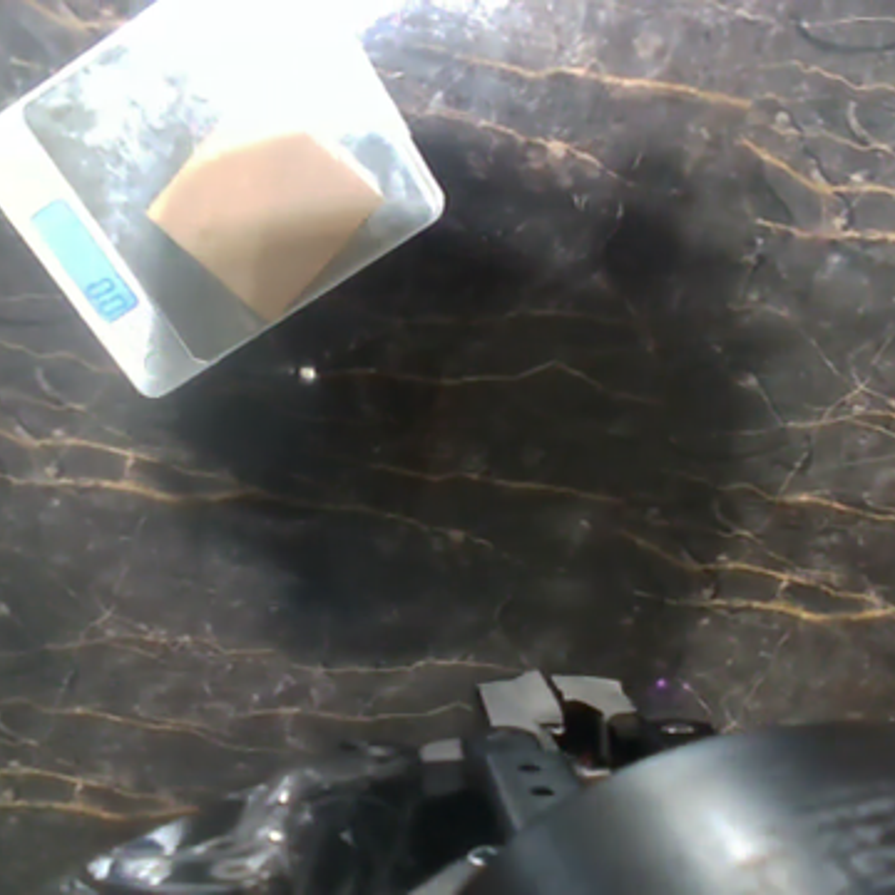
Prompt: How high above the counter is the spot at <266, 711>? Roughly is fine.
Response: 0.00 metres

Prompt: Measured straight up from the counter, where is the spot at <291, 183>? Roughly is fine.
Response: 0.07 metres

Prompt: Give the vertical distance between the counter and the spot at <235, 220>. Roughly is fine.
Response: 0.07 metres

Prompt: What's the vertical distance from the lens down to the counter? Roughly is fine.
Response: 0.40 metres

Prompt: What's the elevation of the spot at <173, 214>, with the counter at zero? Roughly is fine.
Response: 0.07 metres

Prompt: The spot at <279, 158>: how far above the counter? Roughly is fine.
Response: 0.07 metres

